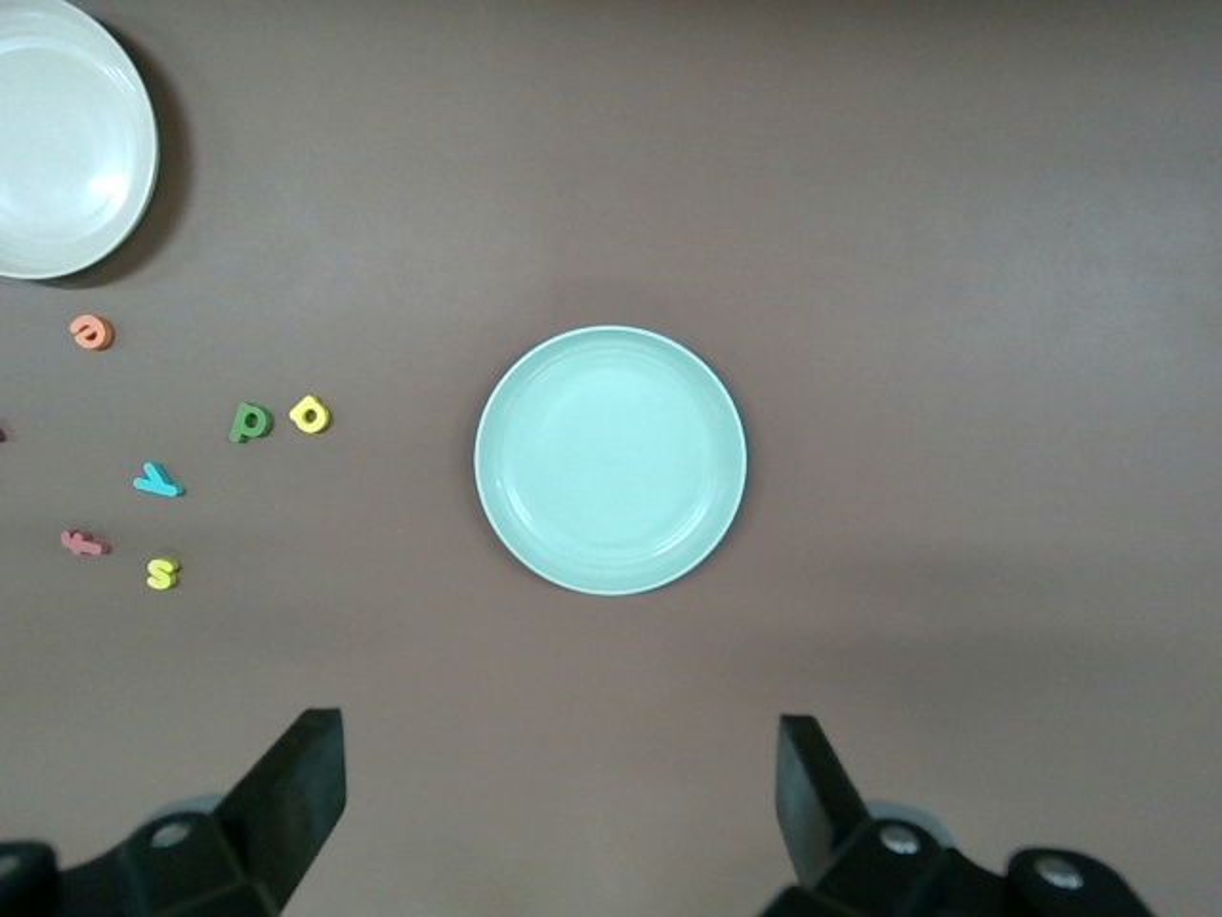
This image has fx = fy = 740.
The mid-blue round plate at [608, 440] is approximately 197 mm in width.
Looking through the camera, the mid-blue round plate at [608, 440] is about 561 mm away.
